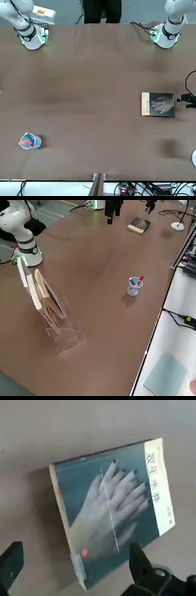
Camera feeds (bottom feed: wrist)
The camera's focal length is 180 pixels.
[request] In the gripper's own frame, what is the left/right and up/down move toward the book near column 112, row 509? In inches, please. Leave out the unit. Count left and up as positive.
[reply] [-1.6, 0.2]
